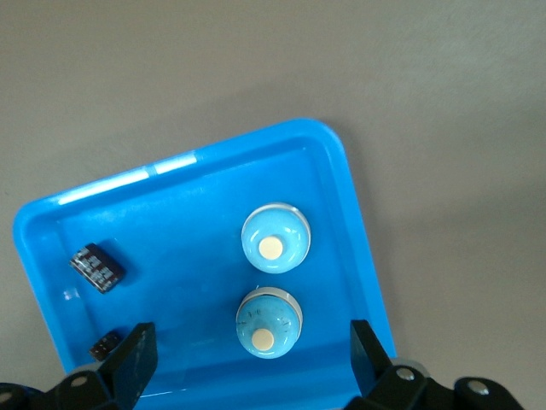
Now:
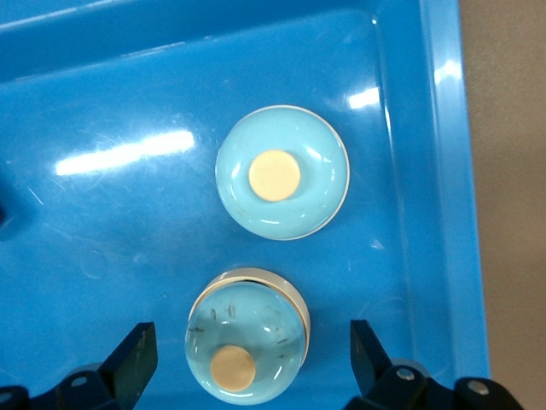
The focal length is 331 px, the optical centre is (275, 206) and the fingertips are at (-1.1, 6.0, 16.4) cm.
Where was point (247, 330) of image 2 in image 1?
[267, 320]
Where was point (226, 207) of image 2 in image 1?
[249, 261]
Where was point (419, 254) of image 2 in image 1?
[348, 271]
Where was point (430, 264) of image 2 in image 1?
[354, 276]
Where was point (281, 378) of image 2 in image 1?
[287, 342]
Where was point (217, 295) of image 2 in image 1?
[250, 304]
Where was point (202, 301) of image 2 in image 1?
[243, 308]
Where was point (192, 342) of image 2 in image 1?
[240, 329]
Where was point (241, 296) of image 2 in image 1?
[262, 304]
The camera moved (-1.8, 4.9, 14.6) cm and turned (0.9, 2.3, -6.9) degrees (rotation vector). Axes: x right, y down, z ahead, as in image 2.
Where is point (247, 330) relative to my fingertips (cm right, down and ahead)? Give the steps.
Match in image 1: (267, 320)
Lens distortion: small
Corrected for the turn = (267, 320) rotated by (-0.9, -2.3, 6.9) degrees = (240, 324)
Shift in x = 240 - 247 = -7 px, too small to triangulate
Depth by eye ≈ 14.3 cm
Right of the camera = (x - centre x) · depth / focal length = (247 - 275) · 14.3 / 331 = -1.2 cm
Down from the camera = (y - centre y) · depth / focal length = (330 - 206) · 14.3 / 331 = 5.4 cm
Offset = (right, down, depth) - fingertips = (-1.2, 5.4, 14.3) - (-1.1, 6.0, 16.4) = (-0.1, -0.6, -2.1) cm
Between the fingers? yes
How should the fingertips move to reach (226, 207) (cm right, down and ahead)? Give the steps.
Match in image 1: (249, 261)
Lens distortion: small
Corrected for the turn = (249, 261) rotated by (-0.9, -2.3, 6.9) degrees = (229, 262)
Shift in y = 262 - 207 = 55 px
Pixels from centre = 262 - 206 = 56 px
Depth = (focal length · move down - pixels from centre · move ahead) / shift = (331 · 4.9 - 56 · 14.6) / 55 = (1621.9 - 817.6) / 55 = 804.3 / 55 = 14.6 cm
Right of the camera = (x - centre x) · depth / focal length = (226 - 275) · 14.6 / 331 = -2.2 cm
Down from the camera = (y - centre y) · depth / focal length = (207 - 206) · 14.6 / 331 = 0.0 cm
Offset = (right, down, depth) - fingertips = (-2.2, 0.0, 14.6) - (-1.1, 6.0, 16.4) = (-1.1, -6.0, -1.8) cm
Between the fingers? no
